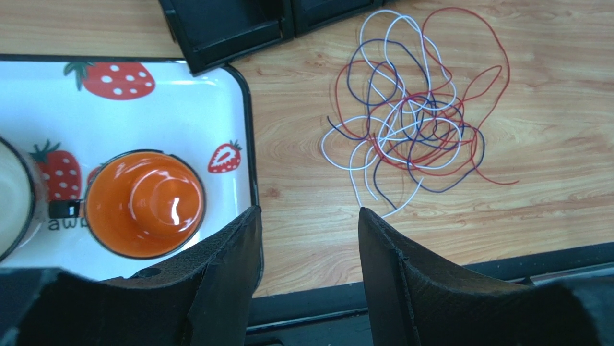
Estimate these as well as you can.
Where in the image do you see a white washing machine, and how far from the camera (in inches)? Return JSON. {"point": null, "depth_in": null}
